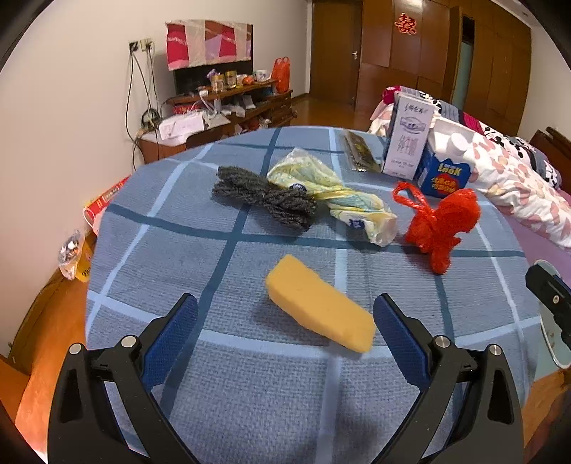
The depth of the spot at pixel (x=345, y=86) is 300.6 centimeters.
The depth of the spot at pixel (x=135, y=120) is 100.9 centimeters.
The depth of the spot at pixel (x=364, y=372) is 12.5 centimeters.
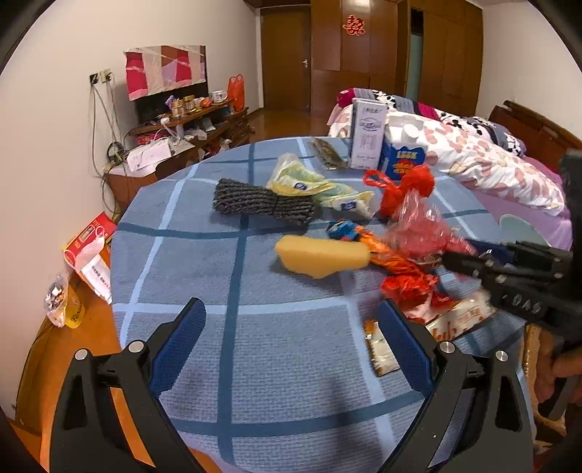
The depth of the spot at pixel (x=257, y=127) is 277.7 centimeters.
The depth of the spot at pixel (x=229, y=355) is 15.1 centimeters.
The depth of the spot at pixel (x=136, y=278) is 19.5 centimeters.
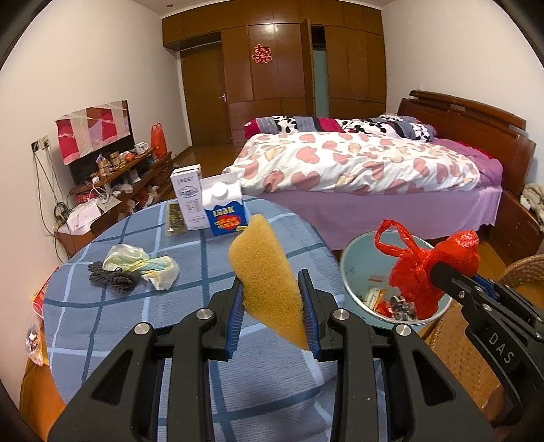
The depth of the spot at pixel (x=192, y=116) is 343.3 centimeters.
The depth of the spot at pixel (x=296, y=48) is 236.1 centimeters.
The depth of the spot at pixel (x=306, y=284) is 10.3 centimeters.
